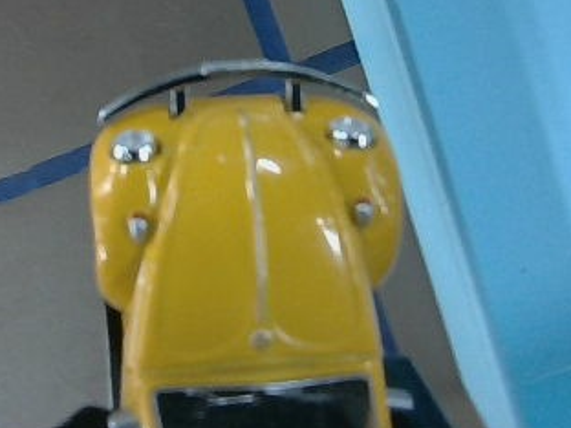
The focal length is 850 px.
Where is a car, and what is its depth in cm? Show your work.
Pixel: (247, 202)
Edge pixels: (105, 299), (372, 299)
Apparent span = 372 − 105 = 267 px
Real span ≈ 4.1 cm
Depth = focal length × real span / apparent span = 850 × 4.1 / 267 = 13.1 cm
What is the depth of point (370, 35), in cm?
29.7
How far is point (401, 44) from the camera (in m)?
0.25
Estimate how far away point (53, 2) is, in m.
0.34
